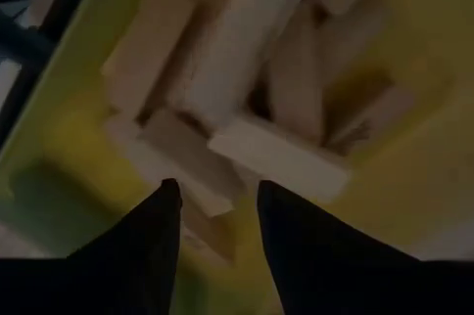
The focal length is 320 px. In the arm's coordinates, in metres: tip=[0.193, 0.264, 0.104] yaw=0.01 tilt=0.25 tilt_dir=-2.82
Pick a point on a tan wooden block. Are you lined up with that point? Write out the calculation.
Tan wooden block: pixel (378, 117)
Spot straight below the gripper: (242, 131)
Error right in the image ≈ 0.068 m
Error up in the image ≈ 0.006 m
Image right, in the arm's axes = (cos(yaw), sin(yaw)) = (cos(0.01), sin(0.01)) = (1.000, 0.010)
Image up, in the arm's axes = (-sin(yaw), cos(yaw)) = (-0.010, 1.000)
Move = error right × image right + error up × image up = 0.068 × (1.000, 0.010) + 0.006 × (-0.010, 1.000) = (0.068, 0.007) m
New position = tip + move = (0.193, 0.264) + (0.068, 0.007) = (0.261, 0.271) m
Distance to move = √(0.068² + 0.007²) = 0.068 m
Lined up (within 0.02 m)? 0.068 ≥ 0.02, so no
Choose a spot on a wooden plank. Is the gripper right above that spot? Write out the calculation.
Wooden plank: pixel (295, 84)
Spot straight below the gripper: (242, 131)
Error right in the image ≈ 0.024 m
Error up in the image ≈ 0.023 m
Image right, in the arm's axes = (cos(yaw), sin(yaw)) = (cos(0.01), sin(0.01)) = (1.000, 0.010)
Image up, in the arm's axes = (-sin(yaw), cos(yaw)) = (-0.010, 1.000)
Move = error right × image right + error up × image up = 0.024 × (1.000, 0.010) + 0.023 × (-0.010, 1.000) = (0.024, 0.023) m
New position = tip + move = (0.193, 0.264) + (0.024, 0.023) = (0.217, 0.287) m
Distance to move = √(0.024² + 0.023²) = 0.033 m
Lined up (within 0.02 m)? 0.033 ≥ 0.02, so no
